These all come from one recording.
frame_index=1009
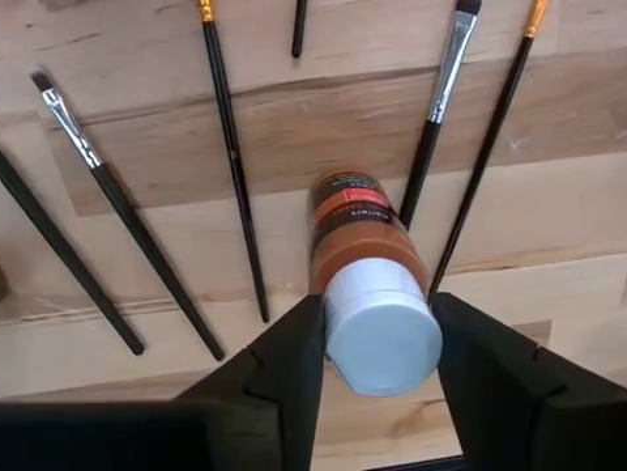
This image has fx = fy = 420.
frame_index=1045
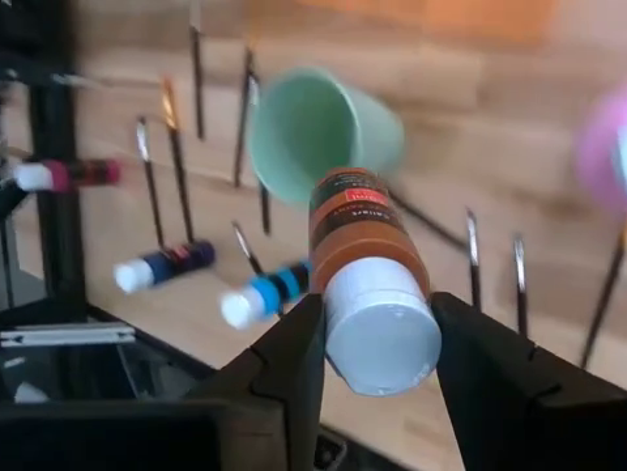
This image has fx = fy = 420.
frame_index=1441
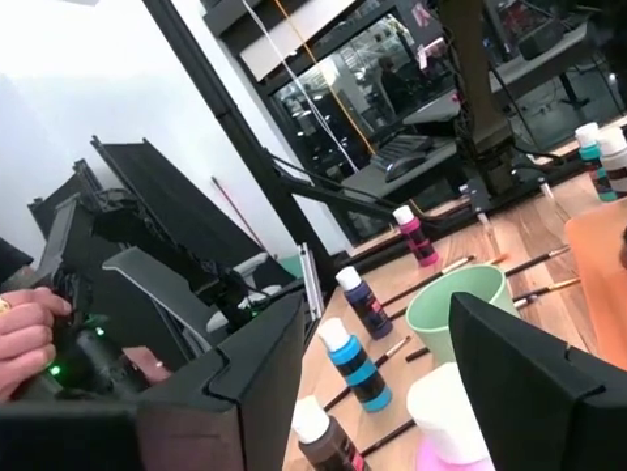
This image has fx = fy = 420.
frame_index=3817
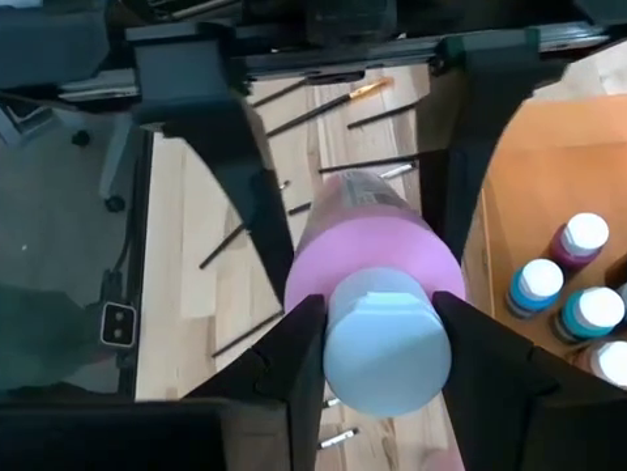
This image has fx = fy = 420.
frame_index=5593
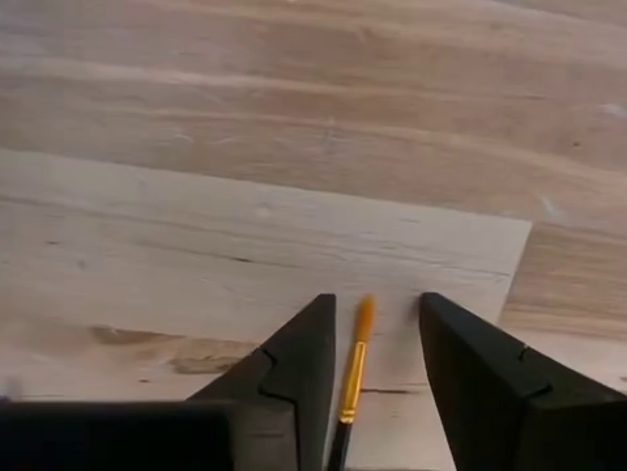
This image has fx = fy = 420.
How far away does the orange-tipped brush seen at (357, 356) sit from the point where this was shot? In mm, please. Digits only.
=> 115
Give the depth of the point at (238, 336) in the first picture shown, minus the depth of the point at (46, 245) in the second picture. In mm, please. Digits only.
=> -426
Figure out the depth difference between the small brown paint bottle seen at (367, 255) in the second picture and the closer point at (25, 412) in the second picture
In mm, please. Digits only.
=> 92
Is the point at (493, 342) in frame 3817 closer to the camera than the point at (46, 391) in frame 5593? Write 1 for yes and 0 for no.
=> 1
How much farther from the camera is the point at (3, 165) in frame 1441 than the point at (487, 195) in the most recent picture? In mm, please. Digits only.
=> 3030
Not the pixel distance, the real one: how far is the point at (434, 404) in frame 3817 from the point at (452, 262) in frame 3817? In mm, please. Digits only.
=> 304
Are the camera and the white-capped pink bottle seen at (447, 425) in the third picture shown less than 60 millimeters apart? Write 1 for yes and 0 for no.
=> 0
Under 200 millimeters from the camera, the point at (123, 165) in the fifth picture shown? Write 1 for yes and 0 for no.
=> 1
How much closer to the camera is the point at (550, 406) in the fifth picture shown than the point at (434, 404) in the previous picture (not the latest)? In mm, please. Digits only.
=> 318
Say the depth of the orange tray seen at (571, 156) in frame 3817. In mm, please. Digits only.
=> 405
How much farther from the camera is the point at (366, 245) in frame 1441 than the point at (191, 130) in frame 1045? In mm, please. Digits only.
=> 451
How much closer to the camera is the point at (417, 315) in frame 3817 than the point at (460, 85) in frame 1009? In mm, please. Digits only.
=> 82
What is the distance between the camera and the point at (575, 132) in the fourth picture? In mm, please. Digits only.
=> 390
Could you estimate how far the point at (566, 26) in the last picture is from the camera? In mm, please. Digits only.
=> 82
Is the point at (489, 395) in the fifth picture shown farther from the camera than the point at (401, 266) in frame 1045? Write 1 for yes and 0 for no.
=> 0
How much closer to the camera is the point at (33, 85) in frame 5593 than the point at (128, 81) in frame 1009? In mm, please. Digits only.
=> 76
